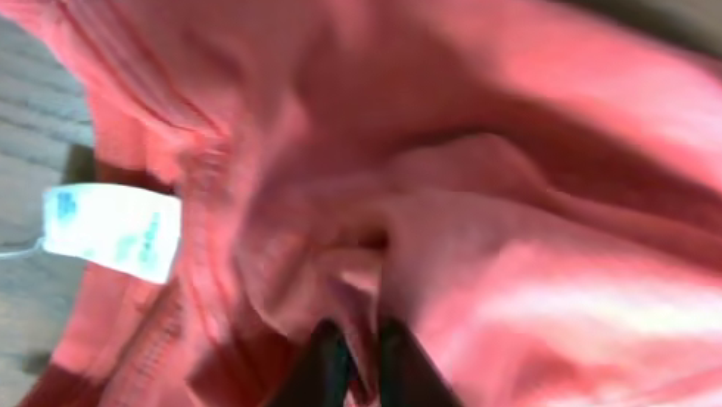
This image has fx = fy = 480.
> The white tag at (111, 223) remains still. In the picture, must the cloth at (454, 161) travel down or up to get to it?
down
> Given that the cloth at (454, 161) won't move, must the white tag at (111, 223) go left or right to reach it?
right
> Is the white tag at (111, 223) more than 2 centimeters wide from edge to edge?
yep
